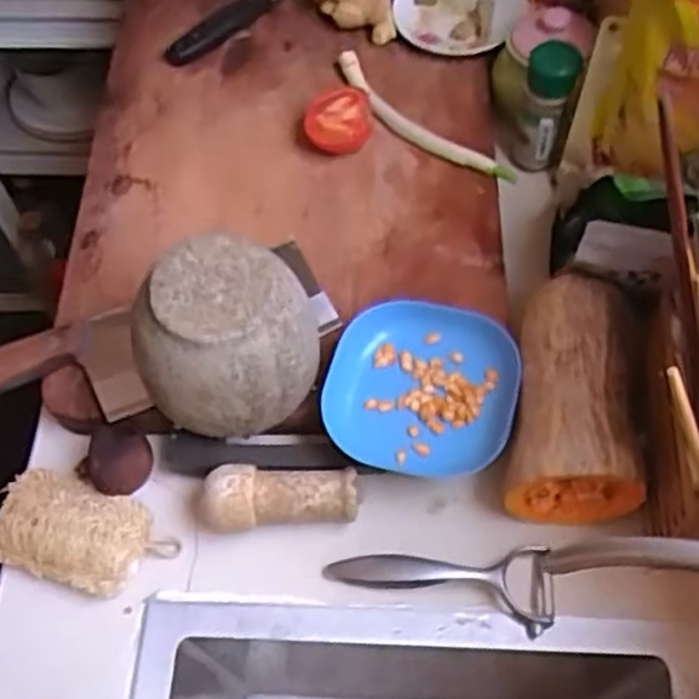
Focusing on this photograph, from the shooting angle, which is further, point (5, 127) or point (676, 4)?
point (5, 127)

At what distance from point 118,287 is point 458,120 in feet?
1.070

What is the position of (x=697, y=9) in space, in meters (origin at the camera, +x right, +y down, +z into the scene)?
(0.210, -0.204, 0.498)

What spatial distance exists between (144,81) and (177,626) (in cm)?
48.5

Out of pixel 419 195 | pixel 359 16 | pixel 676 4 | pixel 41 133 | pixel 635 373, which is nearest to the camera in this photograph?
pixel 676 4

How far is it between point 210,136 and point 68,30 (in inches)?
13.82

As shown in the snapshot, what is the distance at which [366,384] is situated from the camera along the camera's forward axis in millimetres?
575

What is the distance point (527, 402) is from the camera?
1.748 feet

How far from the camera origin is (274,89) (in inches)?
28.89

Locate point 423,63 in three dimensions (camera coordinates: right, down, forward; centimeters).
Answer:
(6.8, -26.0, 75.7)

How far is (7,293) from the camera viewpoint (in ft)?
4.848

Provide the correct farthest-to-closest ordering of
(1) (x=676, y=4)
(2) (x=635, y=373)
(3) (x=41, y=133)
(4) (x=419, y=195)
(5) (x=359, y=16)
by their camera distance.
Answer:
(3) (x=41, y=133), (5) (x=359, y=16), (4) (x=419, y=195), (2) (x=635, y=373), (1) (x=676, y=4)

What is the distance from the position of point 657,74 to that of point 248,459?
1.250ft

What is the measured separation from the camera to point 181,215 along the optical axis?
688mm

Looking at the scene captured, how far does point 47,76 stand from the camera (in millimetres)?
1171

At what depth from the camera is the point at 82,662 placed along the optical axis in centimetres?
52.6

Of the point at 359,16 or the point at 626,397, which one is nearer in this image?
the point at 626,397

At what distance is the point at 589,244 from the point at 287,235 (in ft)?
0.801

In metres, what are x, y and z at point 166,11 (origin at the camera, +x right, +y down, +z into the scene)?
(-0.178, -0.327, 0.816)

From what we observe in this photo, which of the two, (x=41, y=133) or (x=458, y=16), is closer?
(x=458, y=16)

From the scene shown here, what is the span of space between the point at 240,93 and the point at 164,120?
0.234 ft

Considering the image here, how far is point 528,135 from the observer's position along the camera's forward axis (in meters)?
0.681

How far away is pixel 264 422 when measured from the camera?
1.770ft
